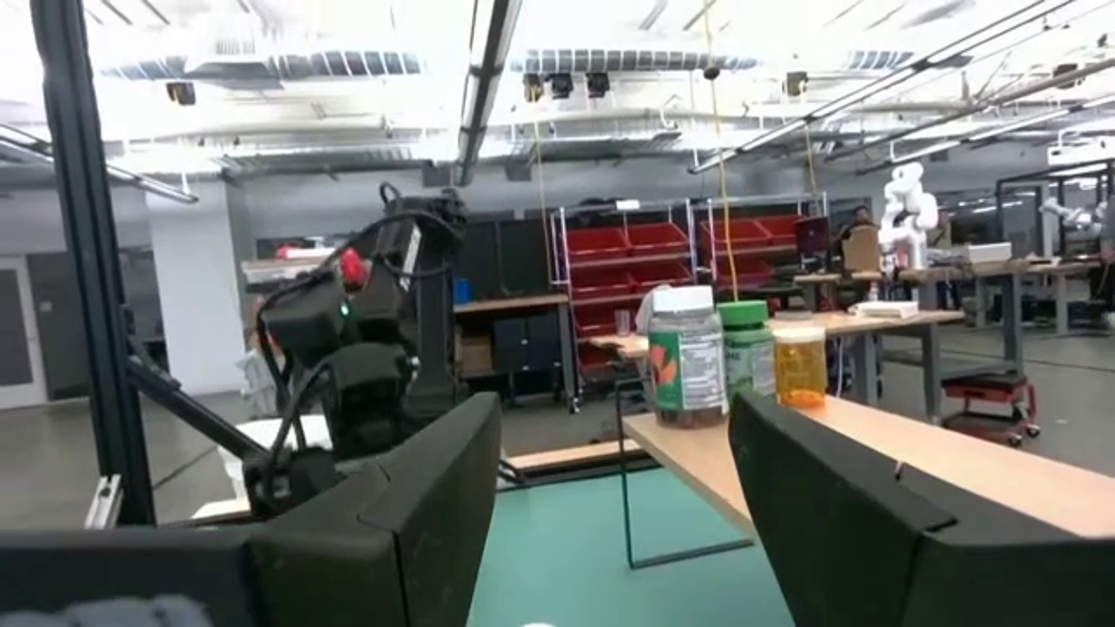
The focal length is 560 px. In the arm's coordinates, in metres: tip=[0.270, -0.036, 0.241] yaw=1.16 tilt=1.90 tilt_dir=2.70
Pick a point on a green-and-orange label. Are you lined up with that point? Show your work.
Green-and-orange label: at (685, 356)
Going straight down, the gripper lands: below the image
Offset right in the image ~ 0.086 m
Offset up in the image ~ 0.346 m
Image right, in the arm's axes = (cos(yaw), sin(yaw)) = (cos(1.16), sin(1.16)) = (0.399, 0.917)
Image up, in the arm's axes = (-sin(yaw), cos(yaw)) = (-0.917, 0.399)
Move = offset right * image right + offset up * image up = 0.086 * (0.399, 0.917) + 0.346 * (-0.917, 0.399) = (-0.283, 0.217) m
New position = tip + move = (0.270, -0.036) + (-0.283, 0.217) = (-0.013, 0.181) m
Distance to move = sqrt((-0.283)**2 + 0.217**2) = 0.357 m
Lined up (within 0.02 m)? 0.357 >= 0.02, so no
